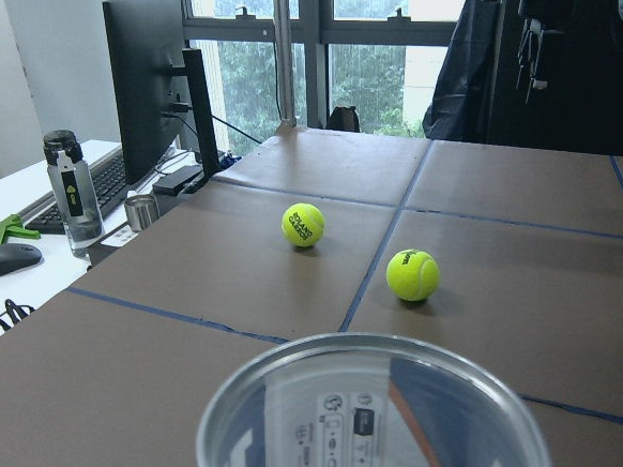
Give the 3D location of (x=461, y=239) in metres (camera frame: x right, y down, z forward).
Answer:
(0.271, 0.011, 0.893)

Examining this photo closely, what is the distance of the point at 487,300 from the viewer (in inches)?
27.85

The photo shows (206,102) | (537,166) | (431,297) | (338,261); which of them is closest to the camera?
(431,297)

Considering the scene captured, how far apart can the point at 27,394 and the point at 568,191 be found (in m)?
1.08

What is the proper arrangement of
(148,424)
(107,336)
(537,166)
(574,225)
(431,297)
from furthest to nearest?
(537,166) → (574,225) → (431,297) → (107,336) → (148,424)

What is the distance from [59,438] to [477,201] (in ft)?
2.83

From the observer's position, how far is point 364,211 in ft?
3.41

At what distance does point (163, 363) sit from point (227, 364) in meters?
0.08

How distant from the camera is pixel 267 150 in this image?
1361 millimetres

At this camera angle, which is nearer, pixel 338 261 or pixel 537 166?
pixel 338 261

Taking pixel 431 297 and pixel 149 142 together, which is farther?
pixel 149 142

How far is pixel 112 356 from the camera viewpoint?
0.63 m

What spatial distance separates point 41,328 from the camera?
68.7cm

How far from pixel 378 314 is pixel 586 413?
0.27 meters

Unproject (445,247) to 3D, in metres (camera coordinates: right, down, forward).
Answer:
(0.234, 0.025, 0.863)

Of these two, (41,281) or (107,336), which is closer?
(107,336)

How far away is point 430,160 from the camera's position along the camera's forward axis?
4.341ft

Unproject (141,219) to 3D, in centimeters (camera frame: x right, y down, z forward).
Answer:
(-33.9, -2.9, 100.5)

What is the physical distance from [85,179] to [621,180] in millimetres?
1192

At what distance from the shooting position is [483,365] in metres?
0.58

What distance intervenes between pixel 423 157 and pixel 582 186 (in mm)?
388

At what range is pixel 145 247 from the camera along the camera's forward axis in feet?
3.00

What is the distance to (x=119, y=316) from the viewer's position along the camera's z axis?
2.330 ft
